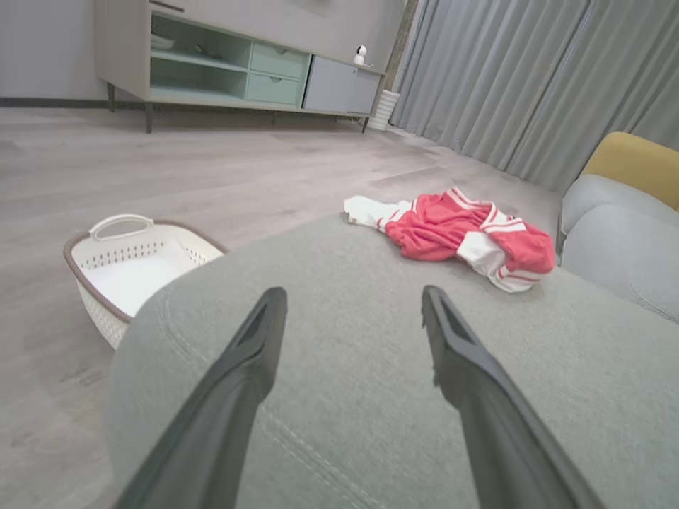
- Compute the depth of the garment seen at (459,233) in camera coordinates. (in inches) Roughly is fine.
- 16 in
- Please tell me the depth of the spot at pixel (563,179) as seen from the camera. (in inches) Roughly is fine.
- 130 in
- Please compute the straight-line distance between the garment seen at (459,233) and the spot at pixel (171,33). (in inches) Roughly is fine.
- 75 in
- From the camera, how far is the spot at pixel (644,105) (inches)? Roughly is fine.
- 111 in
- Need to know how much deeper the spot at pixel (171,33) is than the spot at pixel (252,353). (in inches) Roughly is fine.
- 63 in
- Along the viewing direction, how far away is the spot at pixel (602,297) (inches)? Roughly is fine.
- 17 in
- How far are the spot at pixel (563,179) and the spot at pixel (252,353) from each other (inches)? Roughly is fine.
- 156 in
